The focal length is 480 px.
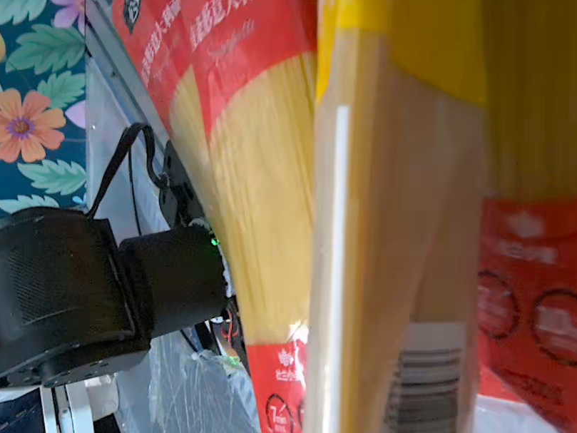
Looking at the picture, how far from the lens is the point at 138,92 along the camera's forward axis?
43.6 centimetres

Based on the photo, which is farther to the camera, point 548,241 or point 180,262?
point 180,262

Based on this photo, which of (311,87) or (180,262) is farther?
(180,262)

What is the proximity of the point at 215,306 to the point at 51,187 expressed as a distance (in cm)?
40.5

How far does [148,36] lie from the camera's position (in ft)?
1.049

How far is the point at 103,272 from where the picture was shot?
277 millimetres

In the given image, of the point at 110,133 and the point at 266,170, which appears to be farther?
the point at 110,133

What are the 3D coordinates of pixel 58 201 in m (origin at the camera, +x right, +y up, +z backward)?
(-0.296, 0.015, -0.644)

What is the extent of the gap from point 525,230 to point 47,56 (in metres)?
0.530

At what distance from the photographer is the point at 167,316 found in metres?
0.301

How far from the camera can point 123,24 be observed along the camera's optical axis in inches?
13.87

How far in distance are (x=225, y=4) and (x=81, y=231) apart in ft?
0.461

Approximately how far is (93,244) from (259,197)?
0.389 feet

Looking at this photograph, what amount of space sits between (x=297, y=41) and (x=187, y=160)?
11.5 centimetres

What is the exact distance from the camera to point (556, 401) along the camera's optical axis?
13.4cm

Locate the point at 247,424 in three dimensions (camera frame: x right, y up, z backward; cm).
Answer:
(-3.0, -15.3, -36.5)

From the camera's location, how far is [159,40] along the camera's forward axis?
1.009 ft

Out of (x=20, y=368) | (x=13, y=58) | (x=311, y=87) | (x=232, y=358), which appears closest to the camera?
(x=311, y=87)

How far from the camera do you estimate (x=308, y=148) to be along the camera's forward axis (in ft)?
0.681

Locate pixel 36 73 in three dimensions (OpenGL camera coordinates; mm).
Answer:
(-263, 137, -536)

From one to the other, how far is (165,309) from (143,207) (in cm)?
19.0

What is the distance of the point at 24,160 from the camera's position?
0.590m

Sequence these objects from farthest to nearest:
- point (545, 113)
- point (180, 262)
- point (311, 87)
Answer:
point (180, 262), point (311, 87), point (545, 113)
